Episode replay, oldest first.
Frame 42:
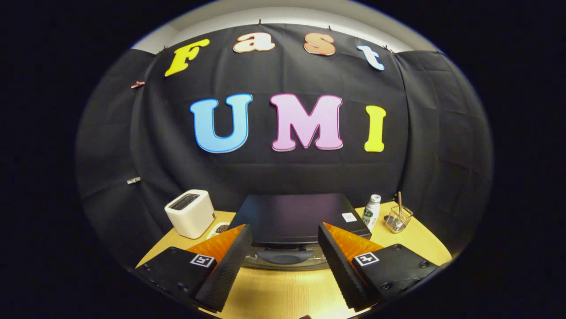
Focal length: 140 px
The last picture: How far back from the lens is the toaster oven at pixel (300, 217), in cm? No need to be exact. 34 cm
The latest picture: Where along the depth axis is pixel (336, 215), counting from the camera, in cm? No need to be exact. 34 cm
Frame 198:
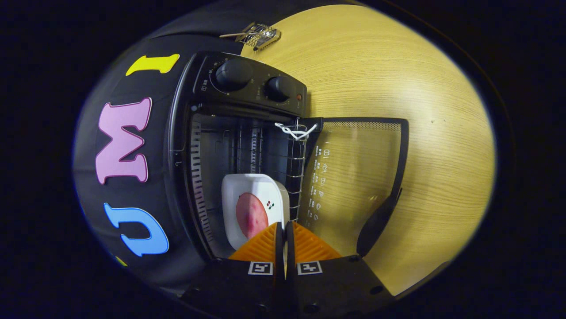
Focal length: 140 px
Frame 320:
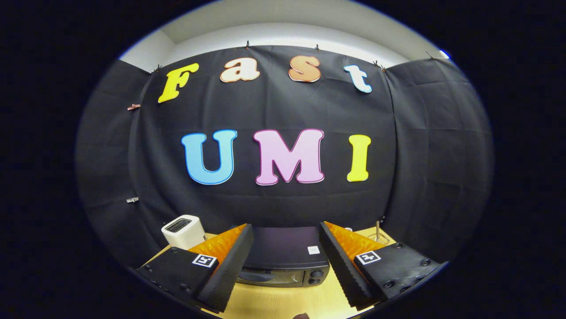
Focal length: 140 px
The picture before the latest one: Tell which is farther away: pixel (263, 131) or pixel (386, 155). Pixel (263, 131)
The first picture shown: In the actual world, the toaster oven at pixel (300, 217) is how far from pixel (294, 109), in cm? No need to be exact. 53 cm
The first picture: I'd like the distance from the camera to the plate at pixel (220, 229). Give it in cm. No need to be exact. 52 cm
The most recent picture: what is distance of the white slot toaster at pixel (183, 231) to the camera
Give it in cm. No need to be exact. 44 cm
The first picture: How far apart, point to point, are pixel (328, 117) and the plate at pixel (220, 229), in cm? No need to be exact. 77 cm
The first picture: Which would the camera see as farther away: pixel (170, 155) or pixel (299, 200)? Pixel (170, 155)
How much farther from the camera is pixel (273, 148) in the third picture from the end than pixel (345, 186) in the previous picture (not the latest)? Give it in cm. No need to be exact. 48 cm
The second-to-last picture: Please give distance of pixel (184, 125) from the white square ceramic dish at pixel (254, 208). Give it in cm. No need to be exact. 16 cm
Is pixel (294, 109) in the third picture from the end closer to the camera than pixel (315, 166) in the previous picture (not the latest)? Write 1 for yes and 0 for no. 0
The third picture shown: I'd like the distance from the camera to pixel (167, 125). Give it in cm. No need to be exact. 64 cm
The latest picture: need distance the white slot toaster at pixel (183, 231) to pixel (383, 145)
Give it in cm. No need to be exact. 126 cm
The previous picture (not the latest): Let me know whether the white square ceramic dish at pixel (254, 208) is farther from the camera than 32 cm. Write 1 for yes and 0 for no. 0
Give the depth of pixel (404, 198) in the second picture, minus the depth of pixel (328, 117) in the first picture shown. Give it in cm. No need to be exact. -51 cm
